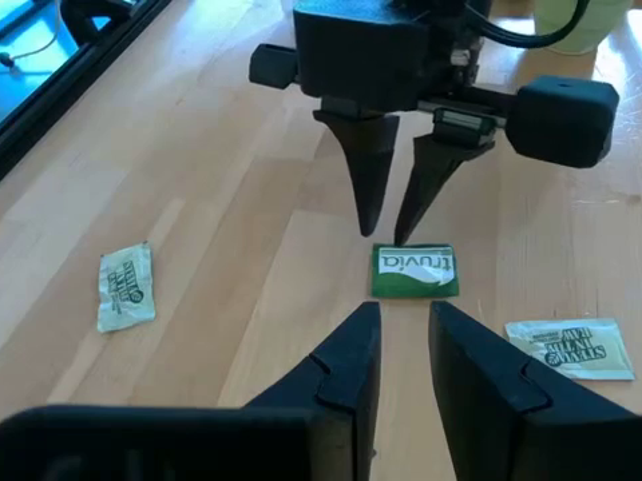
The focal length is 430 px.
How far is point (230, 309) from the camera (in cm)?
26.4
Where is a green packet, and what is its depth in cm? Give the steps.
Pixel: (416, 267)
Edge pixels: (372, 271), (455, 271)
Size in pixels = 455 − 372 = 83 px
Real size ≈ 5.1 cm
Depth = focal length × real size / size in pixels = 430 × 5.1 / 83 = 26.4 cm
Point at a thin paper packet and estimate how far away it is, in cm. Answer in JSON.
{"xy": [577, 345], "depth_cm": 23.9}
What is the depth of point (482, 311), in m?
0.26
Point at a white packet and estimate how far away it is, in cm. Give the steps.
Pixel: (127, 309)
Edge pixels: (99, 289), (151, 285)
Size in pixels = √((151 − 99)² + (289 − 285)²) = 52 px
Real size ≈ 3.4 cm
Depth = focal length × real size / size in pixels = 430 × 3.4 / 52 = 28.1 cm
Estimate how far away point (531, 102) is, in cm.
18.6
